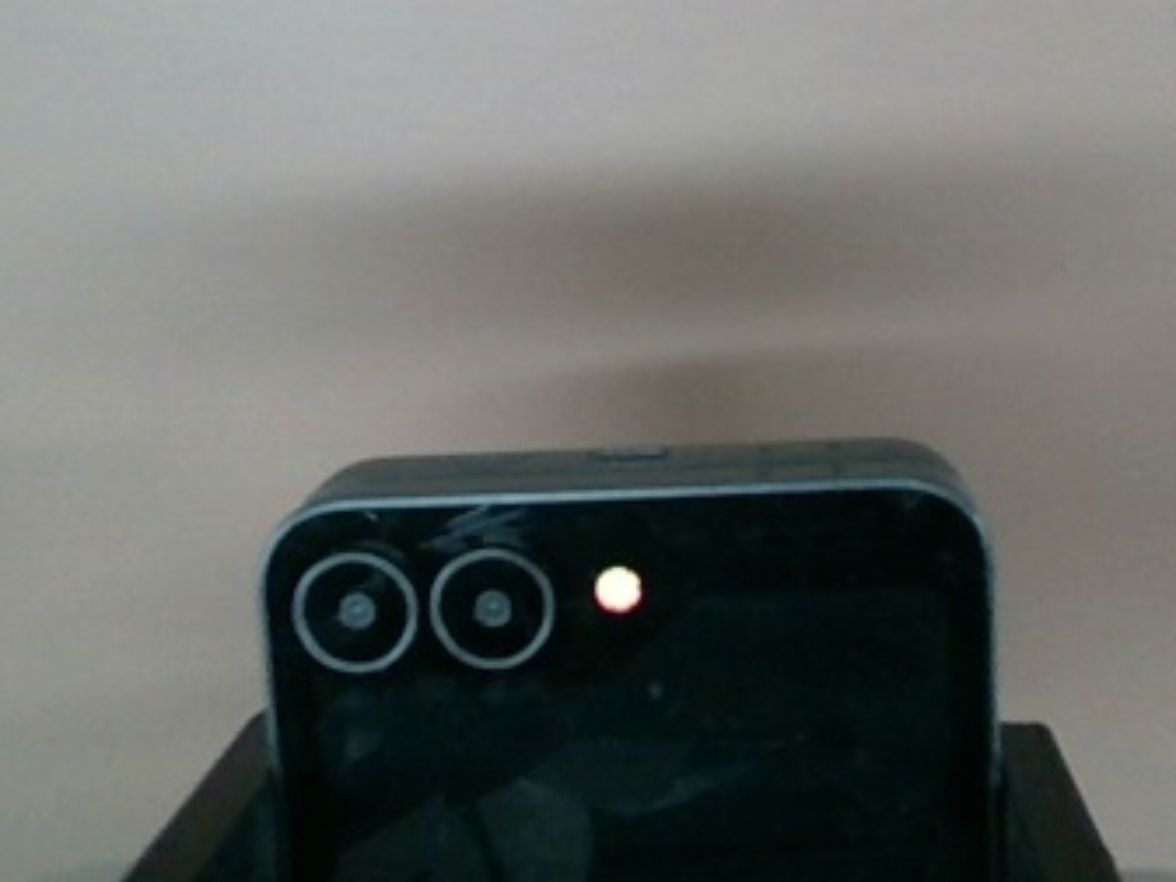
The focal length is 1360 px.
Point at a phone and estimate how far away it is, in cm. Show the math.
Location: (635, 722)
Endpoints: (283, 779), (996, 757)
Apparent size = sqrt((996 - 283)^2 + (779 - 757)^2) = 713 px
True size ≈ 7.2 cm
Depth = focal length * true size / apparent size = 1360 * 7.2 / 713 = 13.7 cm
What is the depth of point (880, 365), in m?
0.270
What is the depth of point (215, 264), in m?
0.250
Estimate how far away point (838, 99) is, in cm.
25.9
